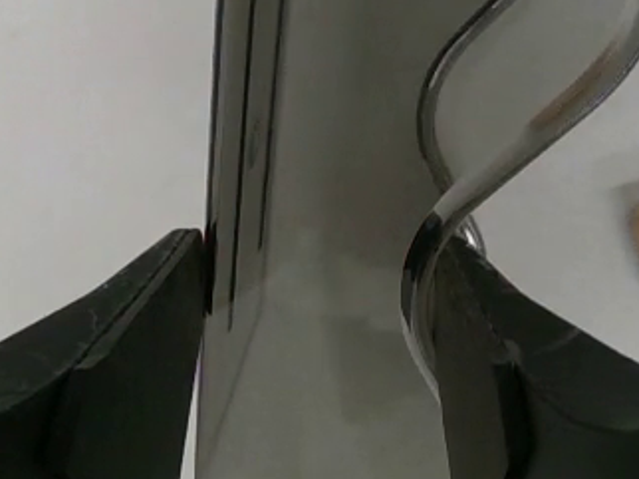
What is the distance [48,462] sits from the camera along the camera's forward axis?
73 mm

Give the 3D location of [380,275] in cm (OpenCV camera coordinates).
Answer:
(1.3, 0.7, 16.3)

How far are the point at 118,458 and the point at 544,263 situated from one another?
173mm

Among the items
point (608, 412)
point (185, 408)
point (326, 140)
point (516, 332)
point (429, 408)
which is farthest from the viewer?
point (429, 408)

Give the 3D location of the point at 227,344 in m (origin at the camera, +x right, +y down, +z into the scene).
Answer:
(-0.019, 0.022, 0.167)

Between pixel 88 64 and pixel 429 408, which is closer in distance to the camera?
pixel 429 408

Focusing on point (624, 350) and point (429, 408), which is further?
point (624, 350)

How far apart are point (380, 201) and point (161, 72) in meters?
0.14

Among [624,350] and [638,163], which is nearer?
[638,163]

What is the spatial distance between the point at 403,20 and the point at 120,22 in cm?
15.9

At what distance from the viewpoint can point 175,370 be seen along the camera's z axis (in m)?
0.12

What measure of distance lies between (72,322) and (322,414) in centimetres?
8.5

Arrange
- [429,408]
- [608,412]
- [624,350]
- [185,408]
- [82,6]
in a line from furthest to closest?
1. [82,6]
2. [624,350]
3. [429,408]
4. [185,408]
5. [608,412]

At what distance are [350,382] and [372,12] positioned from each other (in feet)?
0.26

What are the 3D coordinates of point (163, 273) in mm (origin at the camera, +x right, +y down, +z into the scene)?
(-23, 5, 119)

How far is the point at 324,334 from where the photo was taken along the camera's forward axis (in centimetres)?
16.7

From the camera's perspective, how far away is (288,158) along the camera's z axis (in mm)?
153

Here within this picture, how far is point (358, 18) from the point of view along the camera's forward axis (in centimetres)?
14.2

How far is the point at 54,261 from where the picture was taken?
0.34 m

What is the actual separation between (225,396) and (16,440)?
0.11m

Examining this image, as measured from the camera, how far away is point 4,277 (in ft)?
1.16

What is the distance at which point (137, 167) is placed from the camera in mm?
294

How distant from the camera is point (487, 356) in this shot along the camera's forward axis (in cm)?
8.8
